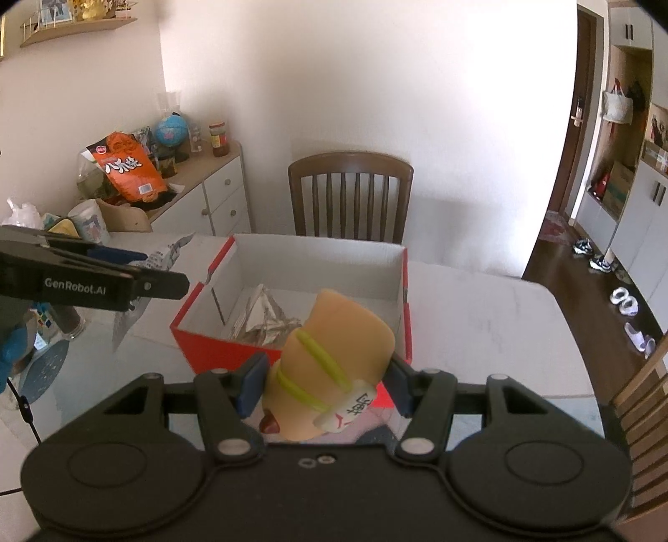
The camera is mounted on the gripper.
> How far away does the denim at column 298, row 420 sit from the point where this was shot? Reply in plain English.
I can't find the denim in this picture.
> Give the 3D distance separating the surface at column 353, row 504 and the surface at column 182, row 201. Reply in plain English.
Just about 38 inches.
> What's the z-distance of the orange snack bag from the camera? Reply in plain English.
Looks like 25 inches.
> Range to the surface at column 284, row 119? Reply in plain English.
41 inches or so.
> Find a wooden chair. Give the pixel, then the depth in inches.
column 351, row 196, 46 inches
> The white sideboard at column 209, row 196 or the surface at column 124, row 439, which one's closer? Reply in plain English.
The surface at column 124, row 439 is closer.
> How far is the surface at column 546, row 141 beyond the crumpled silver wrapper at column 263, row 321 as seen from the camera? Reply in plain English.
Roughly 17 inches farther from the camera.
